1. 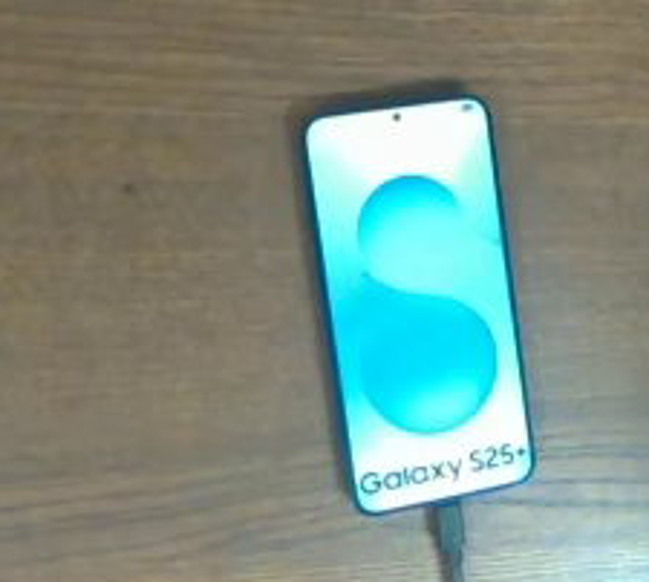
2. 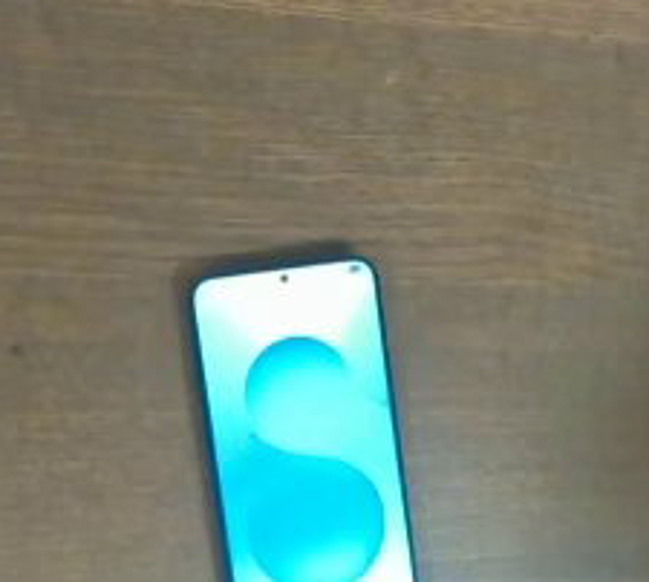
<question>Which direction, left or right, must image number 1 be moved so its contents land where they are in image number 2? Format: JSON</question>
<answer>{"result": "left"}</answer>
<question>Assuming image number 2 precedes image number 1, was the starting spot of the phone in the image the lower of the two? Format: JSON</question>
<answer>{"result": "yes"}</answer>
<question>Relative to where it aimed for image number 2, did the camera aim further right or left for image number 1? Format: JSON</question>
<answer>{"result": "left"}</answer>
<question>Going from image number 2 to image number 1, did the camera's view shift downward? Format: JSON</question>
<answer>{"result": "yes"}</answer>
